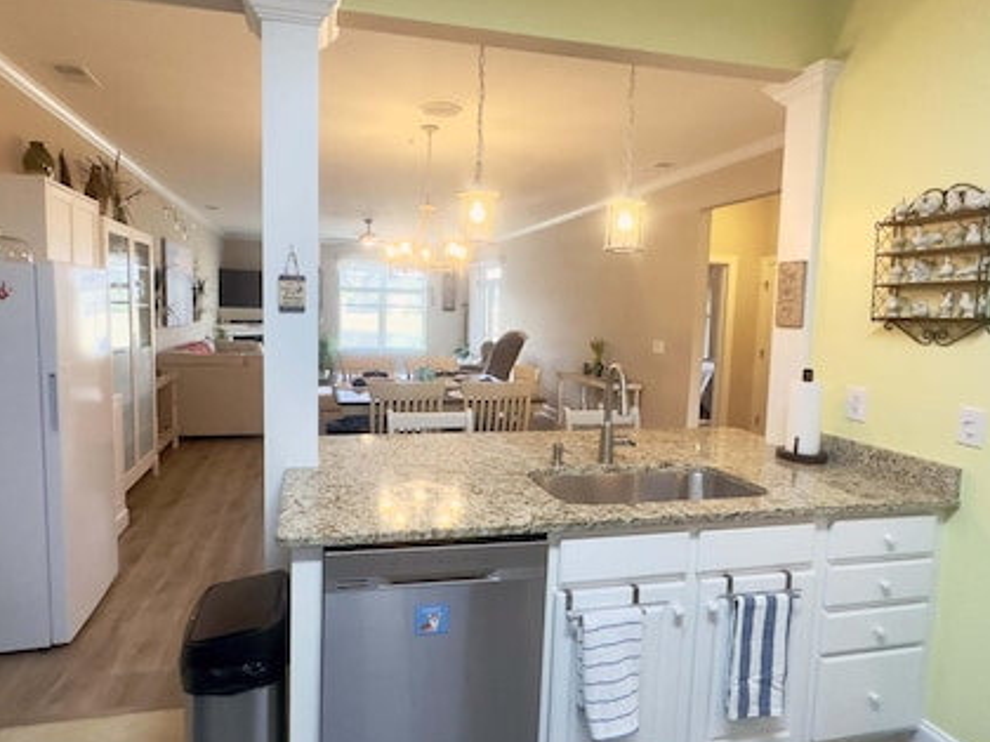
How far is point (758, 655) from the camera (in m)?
1.830
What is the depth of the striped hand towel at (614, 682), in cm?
168.5
